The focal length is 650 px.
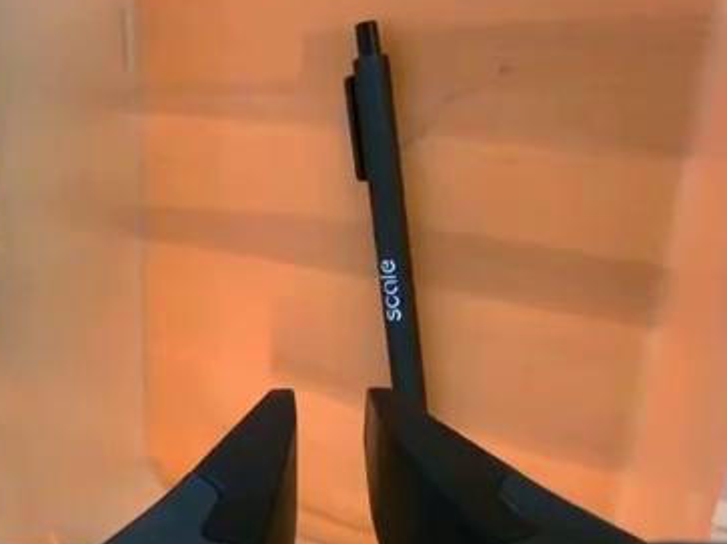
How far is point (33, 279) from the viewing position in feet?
0.626

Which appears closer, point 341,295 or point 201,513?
point 201,513

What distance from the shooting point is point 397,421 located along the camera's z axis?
0.300 feet

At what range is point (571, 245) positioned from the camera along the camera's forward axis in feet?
0.612

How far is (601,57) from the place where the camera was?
0.176m

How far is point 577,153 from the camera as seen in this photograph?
0.182m

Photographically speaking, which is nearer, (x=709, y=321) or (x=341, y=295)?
(x=709, y=321)

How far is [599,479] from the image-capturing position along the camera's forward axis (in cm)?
19.7

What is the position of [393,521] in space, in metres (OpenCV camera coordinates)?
(0.004, 0.034, 0.088)

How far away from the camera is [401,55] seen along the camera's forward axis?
0.623 feet

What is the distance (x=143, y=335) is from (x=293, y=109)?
10.2 cm

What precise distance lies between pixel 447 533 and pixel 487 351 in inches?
5.17

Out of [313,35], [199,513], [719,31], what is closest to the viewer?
[199,513]

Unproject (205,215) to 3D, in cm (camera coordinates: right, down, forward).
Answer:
(-5.5, -2.0, 21.9)

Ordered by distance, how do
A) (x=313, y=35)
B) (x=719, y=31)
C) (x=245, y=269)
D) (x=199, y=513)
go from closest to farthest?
(x=199, y=513)
(x=719, y=31)
(x=313, y=35)
(x=245, y=269)

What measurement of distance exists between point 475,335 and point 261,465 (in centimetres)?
13.3

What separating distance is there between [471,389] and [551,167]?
0.226 feet

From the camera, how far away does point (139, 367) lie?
239mm

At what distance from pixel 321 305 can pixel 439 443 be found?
5.10 inches

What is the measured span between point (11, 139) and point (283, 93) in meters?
0.083

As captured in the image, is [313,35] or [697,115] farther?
[313,35]

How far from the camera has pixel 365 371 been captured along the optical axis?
212 mm

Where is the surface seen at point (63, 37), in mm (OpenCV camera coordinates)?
(-93, -73, 193)
